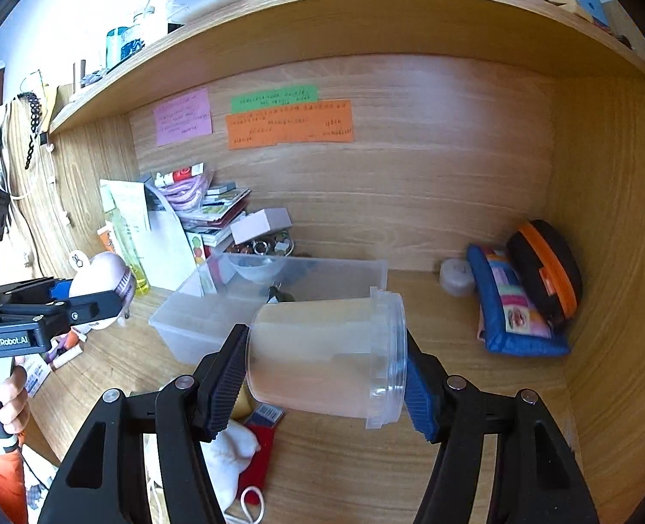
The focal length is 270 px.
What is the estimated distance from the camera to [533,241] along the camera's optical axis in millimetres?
260

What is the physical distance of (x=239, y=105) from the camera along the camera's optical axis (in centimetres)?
35.9

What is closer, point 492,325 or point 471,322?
point 492,325

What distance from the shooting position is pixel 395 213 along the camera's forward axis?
15.63 inches

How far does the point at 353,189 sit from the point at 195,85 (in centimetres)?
32.9

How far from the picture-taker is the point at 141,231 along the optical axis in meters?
0.390

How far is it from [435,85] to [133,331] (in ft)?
1.912

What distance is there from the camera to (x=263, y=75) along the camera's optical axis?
0.324 m

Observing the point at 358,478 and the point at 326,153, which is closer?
the point at 358,478

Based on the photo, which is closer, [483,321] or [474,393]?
[474,393]

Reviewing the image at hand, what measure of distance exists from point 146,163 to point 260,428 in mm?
549

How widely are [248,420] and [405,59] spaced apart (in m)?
0.471

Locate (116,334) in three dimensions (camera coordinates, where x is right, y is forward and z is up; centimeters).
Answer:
(-34.2, 33.2, -12.0)

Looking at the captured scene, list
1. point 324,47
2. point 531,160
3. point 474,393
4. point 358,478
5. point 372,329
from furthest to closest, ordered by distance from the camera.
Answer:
point 531,160 → point 324,47 → point 358,478 → point 372,329 → point 474,393

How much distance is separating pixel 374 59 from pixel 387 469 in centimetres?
47.0

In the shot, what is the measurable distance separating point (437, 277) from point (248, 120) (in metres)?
0.403

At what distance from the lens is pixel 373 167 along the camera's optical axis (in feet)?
1.213

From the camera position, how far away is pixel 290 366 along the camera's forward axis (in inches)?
3.93

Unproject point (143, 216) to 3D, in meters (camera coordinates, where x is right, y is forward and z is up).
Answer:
(-0.239, 0.293, 0.062)

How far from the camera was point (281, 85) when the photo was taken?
329 mm

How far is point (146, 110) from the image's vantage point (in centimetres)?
38.6

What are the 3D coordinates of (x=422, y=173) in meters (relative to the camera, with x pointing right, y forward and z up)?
(0.146, 0.354, 0.128)

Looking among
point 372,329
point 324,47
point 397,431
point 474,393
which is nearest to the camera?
point 474,393
